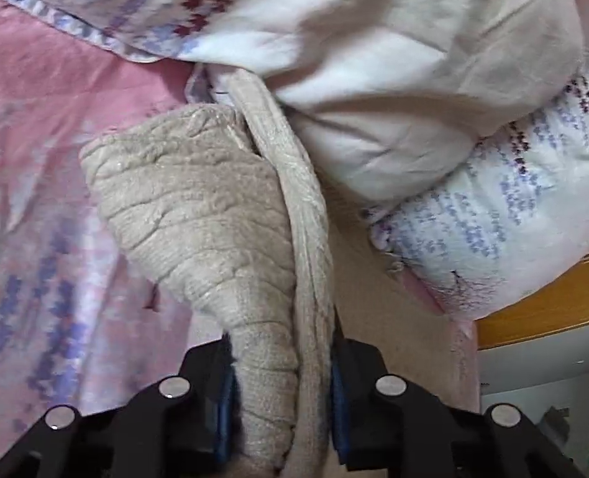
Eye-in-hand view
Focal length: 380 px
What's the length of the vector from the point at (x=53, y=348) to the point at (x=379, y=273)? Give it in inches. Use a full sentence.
Taking depth into account, the point at (x=53, y=348) and the point at (x=379, y=273) are 11.1 inches apart.

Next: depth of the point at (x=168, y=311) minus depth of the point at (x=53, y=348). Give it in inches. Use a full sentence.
The difference in camera distance, the point at (x=168, y=311) minus the point at (x=53, y=348), is 1.8 inches.

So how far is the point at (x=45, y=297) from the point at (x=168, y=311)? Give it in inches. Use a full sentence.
The vector from the point at (x=45, y=297) to the point at (x=168, y=311) has a length of 2.3 inches.

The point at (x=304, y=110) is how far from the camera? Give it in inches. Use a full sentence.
The point at (x=304, y=110) has a depth from the camera of 7.3 inches.

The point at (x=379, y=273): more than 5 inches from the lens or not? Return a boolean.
True

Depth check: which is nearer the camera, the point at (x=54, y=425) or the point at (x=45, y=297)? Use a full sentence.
Of the point at (x=54, y=425) and the point at (x=45, y=297), the shallower in depth is the point at (x=54, y=425).

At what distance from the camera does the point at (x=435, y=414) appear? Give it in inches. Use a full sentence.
By my estimate, the point at (x=435, y=414) is 2.8 inches from the camera.

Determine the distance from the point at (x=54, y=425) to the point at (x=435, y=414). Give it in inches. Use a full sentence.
The segment joining the point at (x=54, y=425) and the point at (x=435, y=414) has a length of 3.2 inches.

